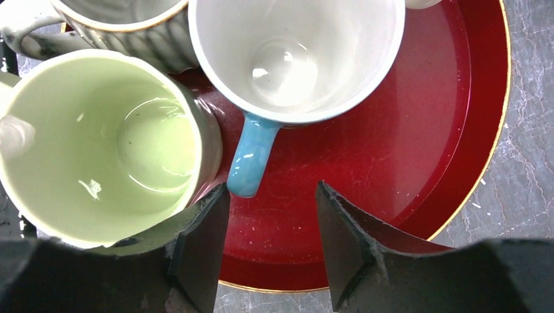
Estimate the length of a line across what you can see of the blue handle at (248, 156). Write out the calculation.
Physical size ≈ 1.5 cm
Opposite edges: (235, 152), (266, 162)
Size in the image = √((266 − 235)² + (162 − 152)²) = 33 px
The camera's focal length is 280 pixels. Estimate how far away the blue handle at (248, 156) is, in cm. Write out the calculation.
Distance = focal length × physical size / size in the image = 280 × 1.5 / 33 = 12.7 cm
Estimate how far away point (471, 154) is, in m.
0.208
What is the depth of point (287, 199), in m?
0.217
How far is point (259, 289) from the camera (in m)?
0.197
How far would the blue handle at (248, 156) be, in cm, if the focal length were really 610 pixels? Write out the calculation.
Distance = focal length × physical size / size in the image = 610 × 1.5 / 33 = 27.7 cm
